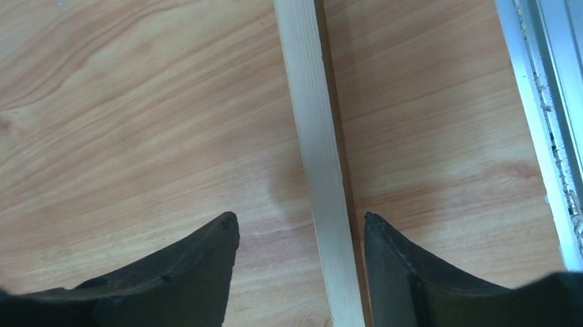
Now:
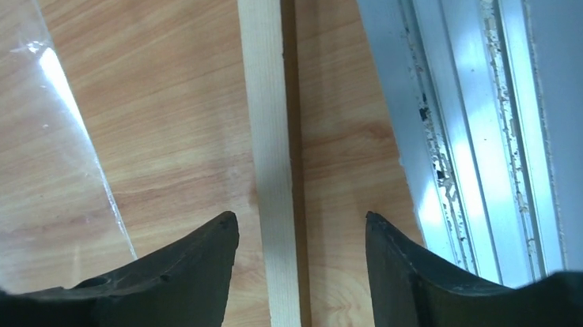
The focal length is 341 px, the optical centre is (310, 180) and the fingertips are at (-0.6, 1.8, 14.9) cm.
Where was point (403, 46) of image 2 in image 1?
[533, 87]
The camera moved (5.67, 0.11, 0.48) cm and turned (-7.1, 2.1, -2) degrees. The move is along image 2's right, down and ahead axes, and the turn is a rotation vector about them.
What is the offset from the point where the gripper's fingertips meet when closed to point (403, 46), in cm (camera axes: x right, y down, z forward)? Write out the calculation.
In image 1: (533, 87)
Lens distortion: small
With the camera's turn undone = (533, 87) rotated by (7.1, -2.1, 2) degrees = (528, 51)
Disparity in x = 528 - 403 = 125 px
Pixels from centre = 528 - 310 = 218 px
Depth = (focal length · move right - pixels from centre · move ahead) / disparity = (341 · 5.67 - 218 · 0.48) / 125 = (1933.47 - 104.64) / 125 = 1828.83 / 125 = 14.6 cm
Right of the camera = (x - centre x) · depth / focal length = (403 - 310) · 14.6 / 341 = 4.0 cm
Down from the camera = (y - centre y) · depth / focal length = (46 - 180) · 14.6 / 341 = -5.7 cm
Offset = (right, down, depth) - fingertips = (4.0, -5.7, 14.6) - (-0.6, 1.8, 14.9) = (4.6, -7.5, -0.3) cm
Would closing now pinch that exact spot? no
